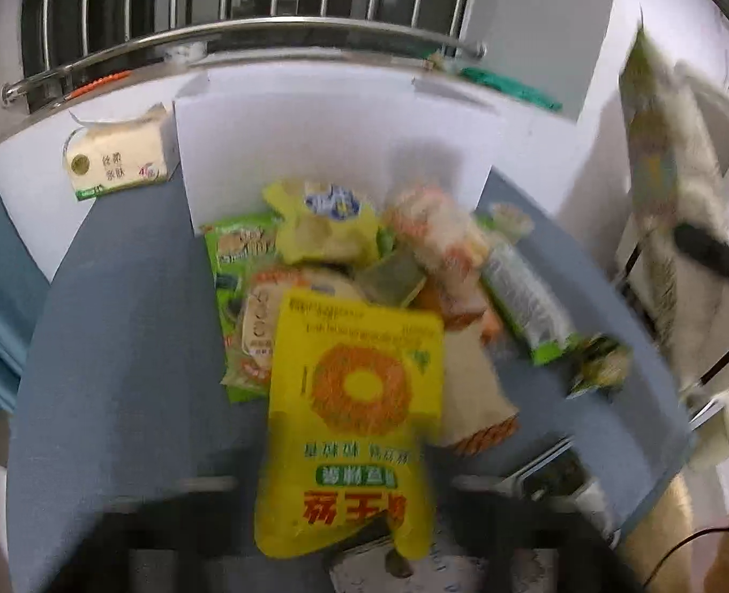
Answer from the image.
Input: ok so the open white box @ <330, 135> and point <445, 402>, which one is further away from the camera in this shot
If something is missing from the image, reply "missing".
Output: The open white box @ <330, 135>
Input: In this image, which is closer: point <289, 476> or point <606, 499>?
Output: Point <289, 476>
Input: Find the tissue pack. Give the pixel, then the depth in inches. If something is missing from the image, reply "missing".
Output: <116, 160>, 10.6 in
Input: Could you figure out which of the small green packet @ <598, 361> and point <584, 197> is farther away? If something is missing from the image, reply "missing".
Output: Point <584, 197>
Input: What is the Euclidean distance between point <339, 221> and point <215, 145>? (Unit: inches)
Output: 4.3 in
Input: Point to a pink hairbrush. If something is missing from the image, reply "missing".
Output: missing
